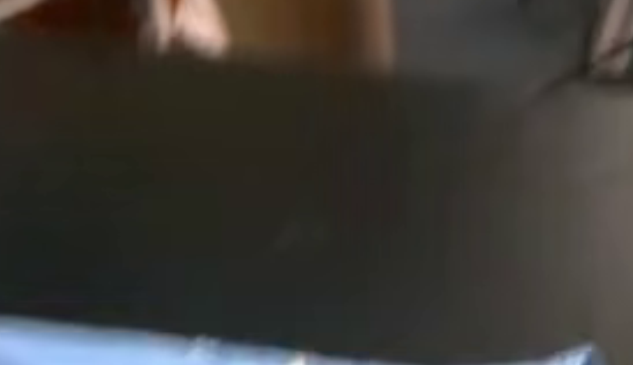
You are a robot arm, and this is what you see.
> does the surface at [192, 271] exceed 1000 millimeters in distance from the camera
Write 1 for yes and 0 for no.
0
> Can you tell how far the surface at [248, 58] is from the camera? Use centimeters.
About 68.3 centimeters
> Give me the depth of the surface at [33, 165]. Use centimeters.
About 55.3 centimeters
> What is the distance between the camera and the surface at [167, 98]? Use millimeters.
About 629 millimeters
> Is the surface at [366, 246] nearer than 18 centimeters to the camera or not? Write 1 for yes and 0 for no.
0
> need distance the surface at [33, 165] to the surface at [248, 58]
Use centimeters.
About 20.8 centimeters
